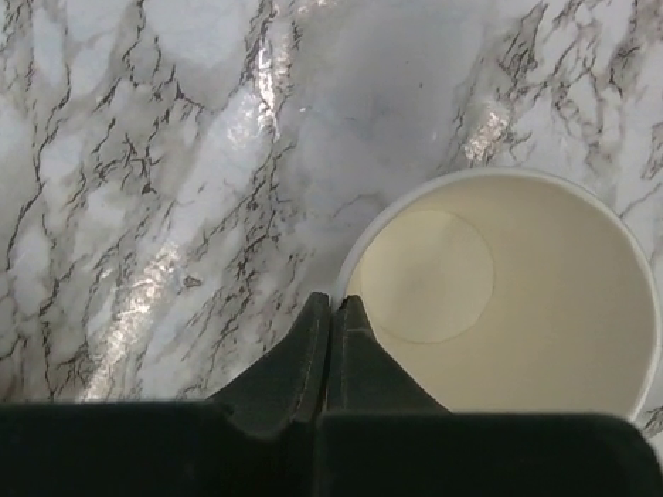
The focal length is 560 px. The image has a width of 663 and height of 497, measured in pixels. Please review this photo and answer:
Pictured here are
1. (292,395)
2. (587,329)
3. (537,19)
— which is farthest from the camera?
(537,19)

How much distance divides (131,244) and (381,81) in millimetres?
130

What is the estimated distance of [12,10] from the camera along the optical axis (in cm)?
22.3

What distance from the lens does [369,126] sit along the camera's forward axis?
0.813 feet

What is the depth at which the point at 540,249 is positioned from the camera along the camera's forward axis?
185mm

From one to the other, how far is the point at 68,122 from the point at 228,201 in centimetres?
7.1

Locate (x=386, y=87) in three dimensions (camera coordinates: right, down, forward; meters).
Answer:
(0.025, -0.073, 0.248)

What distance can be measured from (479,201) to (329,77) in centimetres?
9.5

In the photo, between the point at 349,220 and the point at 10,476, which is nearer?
the point at 10,476

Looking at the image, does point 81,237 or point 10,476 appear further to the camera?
point 81,237

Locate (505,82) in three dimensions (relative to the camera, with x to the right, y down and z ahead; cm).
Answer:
(8.2, -7.8, 25.6)

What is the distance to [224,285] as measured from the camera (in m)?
0.243

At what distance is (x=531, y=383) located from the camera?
0.183 metres

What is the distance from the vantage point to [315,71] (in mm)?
243

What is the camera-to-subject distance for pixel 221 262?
0.242 meters

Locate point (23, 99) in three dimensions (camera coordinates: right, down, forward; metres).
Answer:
(-0.123, -0.060, 0.225)

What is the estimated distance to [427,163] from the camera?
0.253 meters

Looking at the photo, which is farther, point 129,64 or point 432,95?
point 432,95

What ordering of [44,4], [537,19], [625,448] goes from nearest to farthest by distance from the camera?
[625,448], [44,4], [537,19]

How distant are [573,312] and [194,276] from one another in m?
0.151

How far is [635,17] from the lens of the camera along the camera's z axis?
10.43 inches

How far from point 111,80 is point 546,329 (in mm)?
195

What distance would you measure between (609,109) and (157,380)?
0.247m
